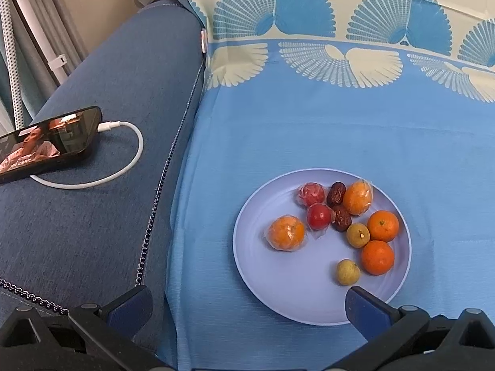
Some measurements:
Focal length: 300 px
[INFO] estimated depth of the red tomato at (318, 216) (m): 0.32
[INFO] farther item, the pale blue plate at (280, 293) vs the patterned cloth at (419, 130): patterned cloth
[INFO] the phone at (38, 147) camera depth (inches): 9
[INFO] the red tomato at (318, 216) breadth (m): 0.03
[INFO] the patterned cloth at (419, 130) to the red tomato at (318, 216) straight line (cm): 27
